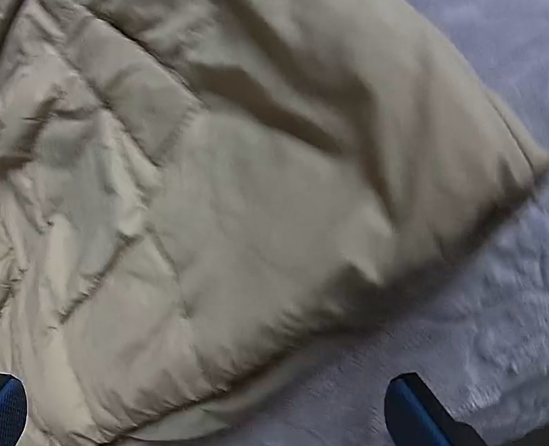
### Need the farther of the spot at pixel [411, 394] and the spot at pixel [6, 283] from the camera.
spot at pixel [6, 283]

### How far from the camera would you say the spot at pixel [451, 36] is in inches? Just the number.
4.6

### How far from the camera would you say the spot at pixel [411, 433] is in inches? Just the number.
3.6

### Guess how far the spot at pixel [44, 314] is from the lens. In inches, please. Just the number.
8.0

